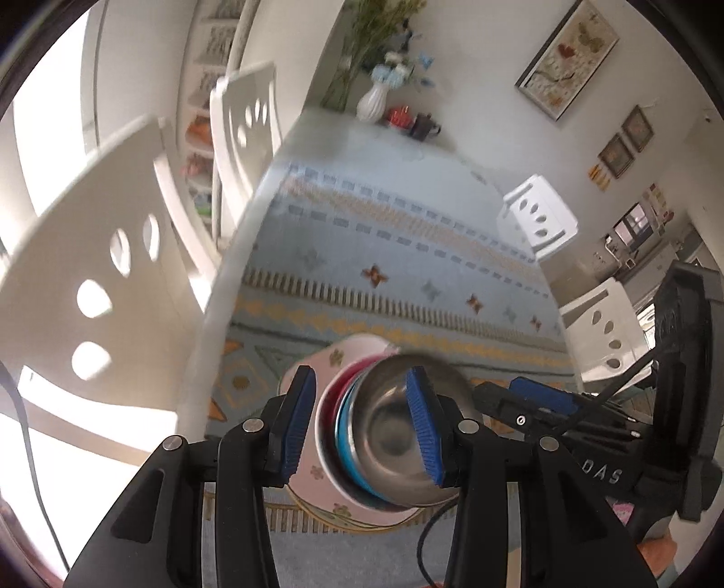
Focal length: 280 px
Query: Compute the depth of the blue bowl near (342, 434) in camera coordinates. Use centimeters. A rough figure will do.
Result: The blue bowl near (342, 434) has a depth from the camera of 15 centimeters.
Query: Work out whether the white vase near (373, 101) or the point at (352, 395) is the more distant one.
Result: Ranking the white vase near (373, 101) and the point at (352, 395) by depth, the farther comes out as the white vase near (373, 101).
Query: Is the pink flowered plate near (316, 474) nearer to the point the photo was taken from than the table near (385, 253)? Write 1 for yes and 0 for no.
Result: 1
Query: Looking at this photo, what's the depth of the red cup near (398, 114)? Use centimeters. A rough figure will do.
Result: The z-distance from the camera to the red cup near (398, 114) is 77 centimeters.
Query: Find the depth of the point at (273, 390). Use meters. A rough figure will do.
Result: The point at (273, 390) is at a depth of 0.26 meters.
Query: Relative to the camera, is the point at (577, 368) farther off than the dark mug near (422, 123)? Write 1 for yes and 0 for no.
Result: 0
